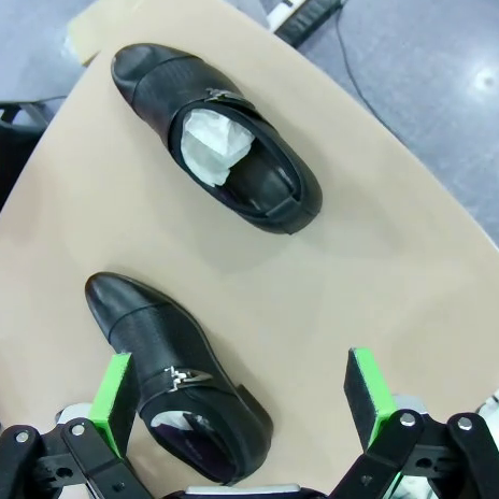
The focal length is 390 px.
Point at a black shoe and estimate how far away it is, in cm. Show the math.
Pixel: (271, 187)
Endpoints: (181, 166), (251, 104)
Span in pixels = sqrt((251 - 181)^2 + (166 - 104)^2) = 94 px
Actual span: about 7.8 cm
Distance = focal length * actual span / span in pixels = 390 * 7.8 / 94 = 32.4 cm
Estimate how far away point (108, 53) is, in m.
0.41
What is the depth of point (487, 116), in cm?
100.4
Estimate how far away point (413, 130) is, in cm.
108.7
